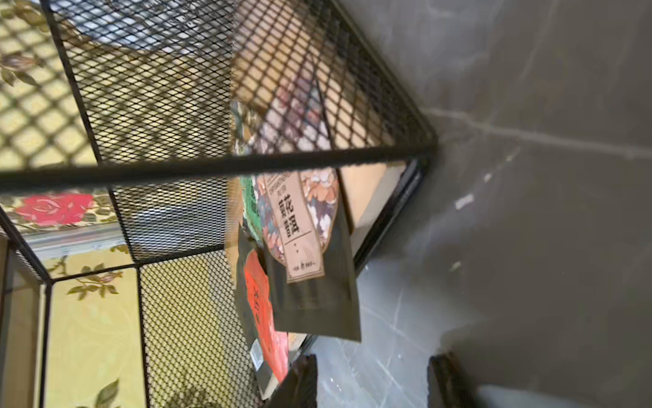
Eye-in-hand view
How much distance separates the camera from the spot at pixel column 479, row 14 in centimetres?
6.5 centimetres
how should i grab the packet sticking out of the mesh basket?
gently pinch its free edge
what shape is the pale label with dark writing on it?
a rectangle
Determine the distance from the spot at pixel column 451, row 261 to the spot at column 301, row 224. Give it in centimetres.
5.9 centimetres
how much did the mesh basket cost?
can't tell from the photo
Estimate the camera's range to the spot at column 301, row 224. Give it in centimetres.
12.2 centimetres
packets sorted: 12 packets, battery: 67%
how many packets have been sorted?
12 packets
